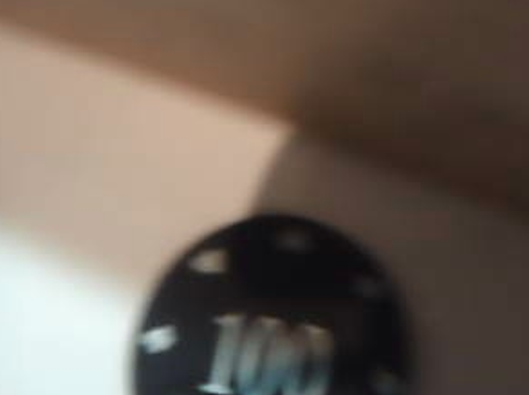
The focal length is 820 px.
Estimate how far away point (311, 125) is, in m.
0.101
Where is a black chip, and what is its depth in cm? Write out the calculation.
Pixel: (271, 339)
Opposite edges: (136, 364), (407, 364)
Size in pixels = 407 - 136 = 271 px
Actual size ≈ 3.4 cm
Depth = focal length * actual size / size in pixels = 820 * 3.4 / 271 = 10.3 cm
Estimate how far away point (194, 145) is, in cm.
10.8
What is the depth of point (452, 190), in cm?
9.8
